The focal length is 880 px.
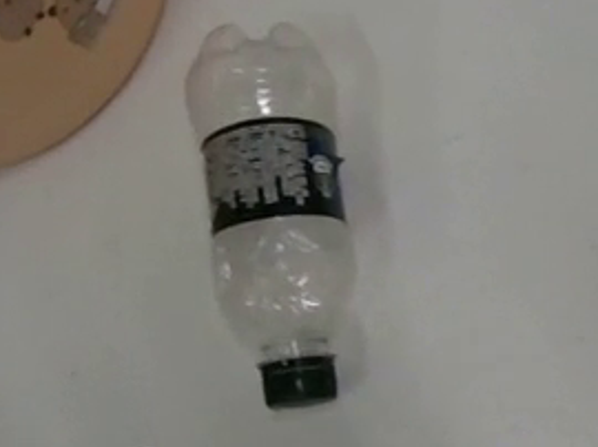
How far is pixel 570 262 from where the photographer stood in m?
0.34

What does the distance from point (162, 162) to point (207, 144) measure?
7.9 centimetres

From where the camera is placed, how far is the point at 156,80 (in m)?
0.46

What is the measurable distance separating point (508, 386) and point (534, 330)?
0.082 feet

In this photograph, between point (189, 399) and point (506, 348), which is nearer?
point (506, 348)

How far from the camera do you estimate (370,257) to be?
38.0 centimetres

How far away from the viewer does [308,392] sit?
0.34 metres

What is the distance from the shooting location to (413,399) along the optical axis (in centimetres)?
35.0

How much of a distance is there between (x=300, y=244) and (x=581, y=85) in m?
0.14

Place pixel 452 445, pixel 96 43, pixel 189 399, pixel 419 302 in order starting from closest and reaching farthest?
pixel 452 445 < pixel 419 302 < pixel 189 399 < pixel 96 43

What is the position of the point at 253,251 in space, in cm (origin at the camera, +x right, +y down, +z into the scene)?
(-1.7, 1.1, 34.6)

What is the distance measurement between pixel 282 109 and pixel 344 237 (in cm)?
5.6

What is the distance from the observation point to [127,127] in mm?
457

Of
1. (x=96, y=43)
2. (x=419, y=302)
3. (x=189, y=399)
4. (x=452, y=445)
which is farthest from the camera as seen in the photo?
(x=96, y=43)

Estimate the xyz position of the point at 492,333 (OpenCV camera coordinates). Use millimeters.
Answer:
(78, 44, 347)

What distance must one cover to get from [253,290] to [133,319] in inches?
3.58

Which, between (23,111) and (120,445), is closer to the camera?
(120,445)

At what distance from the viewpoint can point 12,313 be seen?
0.45 meters

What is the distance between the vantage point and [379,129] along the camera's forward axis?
401 millimetres

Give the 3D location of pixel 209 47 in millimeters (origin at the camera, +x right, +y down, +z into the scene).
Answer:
(-35, -71, 383)

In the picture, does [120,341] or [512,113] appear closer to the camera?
[512,113]

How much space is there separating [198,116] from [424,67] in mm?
104

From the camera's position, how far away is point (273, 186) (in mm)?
348
